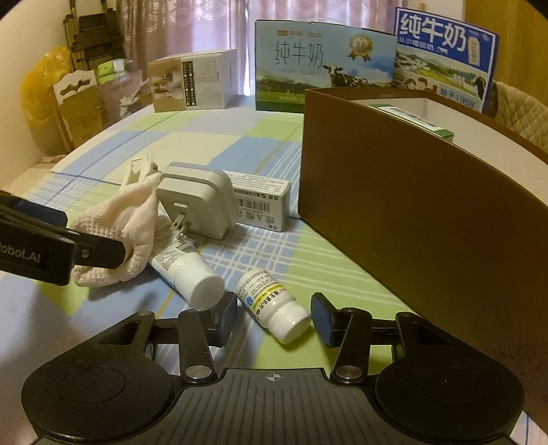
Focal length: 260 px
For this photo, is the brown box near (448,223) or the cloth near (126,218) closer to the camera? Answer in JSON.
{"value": "brown box"}
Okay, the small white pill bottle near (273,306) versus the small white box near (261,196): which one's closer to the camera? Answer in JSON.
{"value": "small white pill bottle"}
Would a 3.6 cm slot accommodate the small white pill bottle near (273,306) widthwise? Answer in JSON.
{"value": true}
